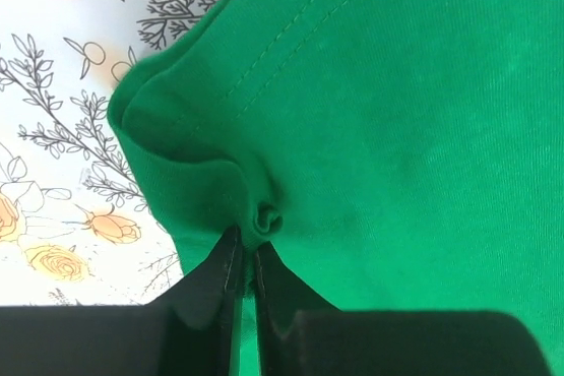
| remaining stroke from the jaw tips to the green fabric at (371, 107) | 0.4 in |
